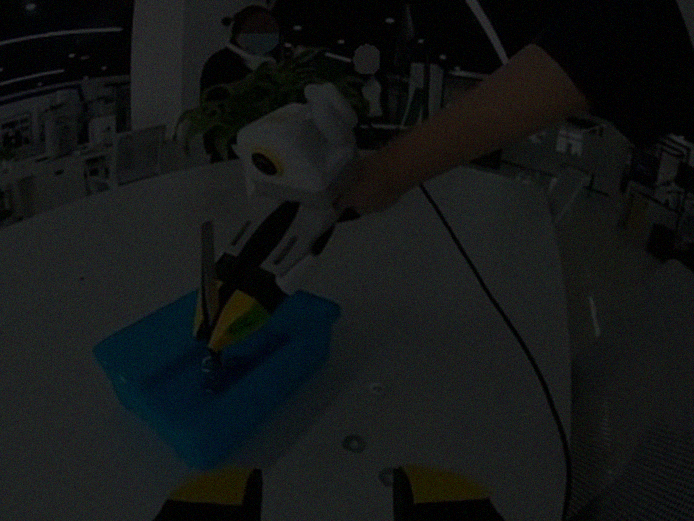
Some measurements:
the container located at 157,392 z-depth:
23.7cm
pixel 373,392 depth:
27.0cm
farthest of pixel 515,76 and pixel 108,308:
pixel 108,308
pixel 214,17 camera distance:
264.8cm
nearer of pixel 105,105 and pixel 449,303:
pixel 449,303
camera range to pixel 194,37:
257.1cm
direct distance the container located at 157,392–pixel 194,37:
342.0cm
